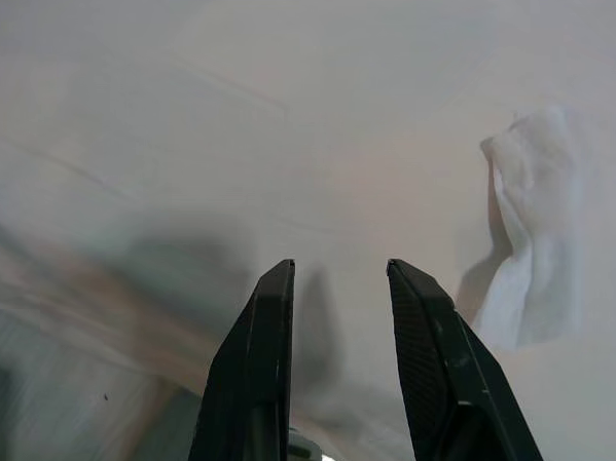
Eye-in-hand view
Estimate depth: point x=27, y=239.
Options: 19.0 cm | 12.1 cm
19.0 cm
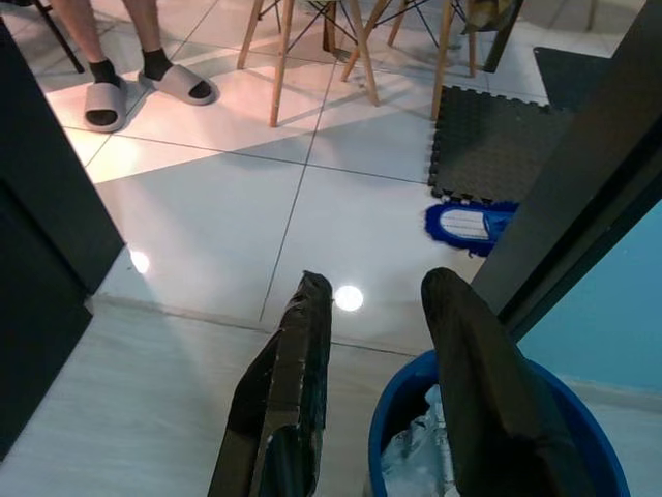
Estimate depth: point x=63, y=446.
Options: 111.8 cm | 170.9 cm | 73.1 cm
73.1 cm
